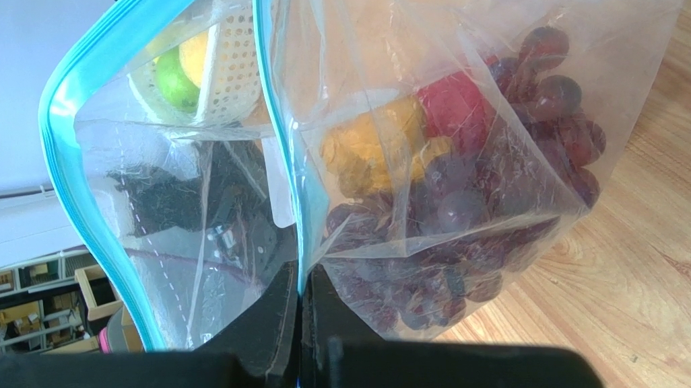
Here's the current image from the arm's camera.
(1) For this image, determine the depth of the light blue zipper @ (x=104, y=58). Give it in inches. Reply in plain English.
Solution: Along the camera's viewing axis, the light blue zipper @ (x=104, y=58) is 5.5 in out.
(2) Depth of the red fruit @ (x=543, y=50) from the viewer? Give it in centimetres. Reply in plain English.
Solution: Relative to the camera, the red fruit @ (x=543, y=50) sits at a depth of 24.1 cm.
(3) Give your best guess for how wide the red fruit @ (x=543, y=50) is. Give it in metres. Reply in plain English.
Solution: For the red fruit @ (x=543, y=50), the width is 0.024 m.
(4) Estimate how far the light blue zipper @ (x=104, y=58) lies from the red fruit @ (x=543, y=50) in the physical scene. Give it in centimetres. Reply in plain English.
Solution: The actual distance between the red fruit @ (x=543, y=50) and the light blue zipper @ (x=104, y=58) is close to 22.8 cm.
